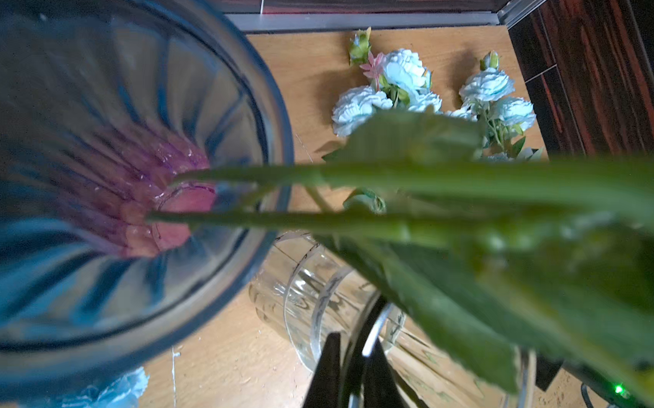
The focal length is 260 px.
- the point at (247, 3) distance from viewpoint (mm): 285
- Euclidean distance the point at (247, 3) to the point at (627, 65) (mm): 575
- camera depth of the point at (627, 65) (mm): 370
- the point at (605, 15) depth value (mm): 375
